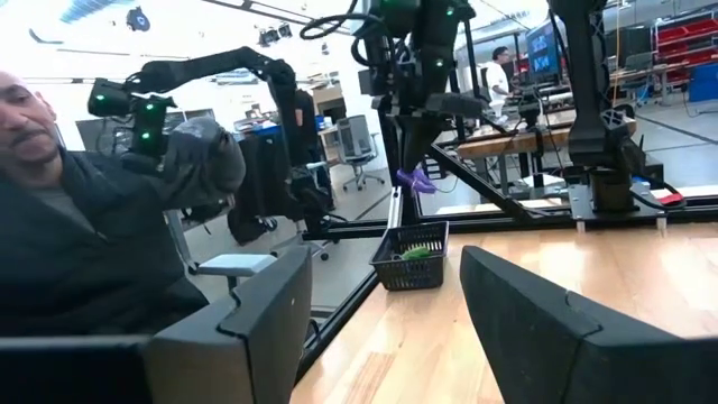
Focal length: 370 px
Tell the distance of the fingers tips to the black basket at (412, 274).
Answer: Close to 427mm.
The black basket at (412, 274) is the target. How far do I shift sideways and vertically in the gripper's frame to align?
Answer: Move 68mm right and 226mm down.
